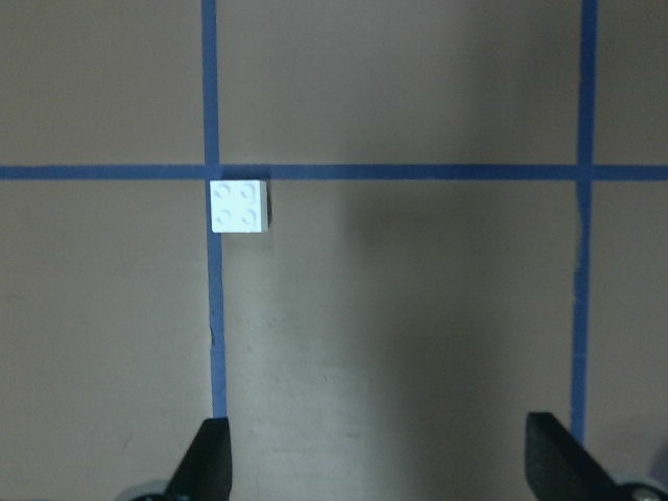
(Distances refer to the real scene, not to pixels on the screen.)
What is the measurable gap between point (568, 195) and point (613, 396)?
0.449 feet

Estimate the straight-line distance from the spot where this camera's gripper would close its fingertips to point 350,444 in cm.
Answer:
19.1

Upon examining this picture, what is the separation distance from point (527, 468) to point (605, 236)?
214mm

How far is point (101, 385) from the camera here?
0.343 metres

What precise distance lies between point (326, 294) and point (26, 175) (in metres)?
0.221

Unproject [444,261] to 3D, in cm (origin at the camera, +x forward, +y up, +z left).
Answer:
(31.7, -0.8, -6.9)

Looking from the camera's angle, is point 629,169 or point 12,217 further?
point 12,217

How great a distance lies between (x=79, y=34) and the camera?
317mm

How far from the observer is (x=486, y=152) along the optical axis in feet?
1.012

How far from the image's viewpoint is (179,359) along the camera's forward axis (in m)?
0.337

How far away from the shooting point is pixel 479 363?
323 millimetres

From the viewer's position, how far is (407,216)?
316 mm

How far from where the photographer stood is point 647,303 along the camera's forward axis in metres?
0.312

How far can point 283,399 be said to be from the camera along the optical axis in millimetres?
335

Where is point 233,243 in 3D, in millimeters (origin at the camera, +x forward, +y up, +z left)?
(325, 4, 71)

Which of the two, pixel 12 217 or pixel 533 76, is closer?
pixel 533 76

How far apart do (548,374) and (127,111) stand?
0.330m

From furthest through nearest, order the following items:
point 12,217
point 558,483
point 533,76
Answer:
point 12,217 > point 533,76 > point 558,483

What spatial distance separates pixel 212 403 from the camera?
1.111ft

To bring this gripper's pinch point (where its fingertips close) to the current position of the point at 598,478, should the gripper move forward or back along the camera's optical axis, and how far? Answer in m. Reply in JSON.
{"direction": "back", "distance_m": 0.050}

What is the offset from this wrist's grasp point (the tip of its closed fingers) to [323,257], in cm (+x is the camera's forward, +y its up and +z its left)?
(16.2, 5.3, 2.2)

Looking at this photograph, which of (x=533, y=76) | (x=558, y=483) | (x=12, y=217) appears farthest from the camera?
(x=12, y=217)

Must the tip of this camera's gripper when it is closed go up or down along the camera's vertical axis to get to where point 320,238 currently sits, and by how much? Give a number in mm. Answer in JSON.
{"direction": "up", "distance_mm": 66}

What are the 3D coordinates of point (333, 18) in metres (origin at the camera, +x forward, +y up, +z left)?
(0.306, 0.147, 0.003)

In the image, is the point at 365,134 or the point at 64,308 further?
the point at 64,308

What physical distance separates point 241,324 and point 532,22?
0.270m

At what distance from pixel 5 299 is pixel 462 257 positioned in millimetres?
319
